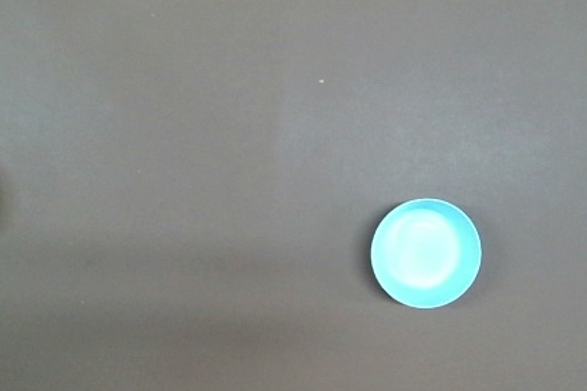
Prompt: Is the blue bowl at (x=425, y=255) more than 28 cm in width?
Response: nope

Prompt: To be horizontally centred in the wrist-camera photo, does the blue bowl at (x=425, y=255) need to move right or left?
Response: left

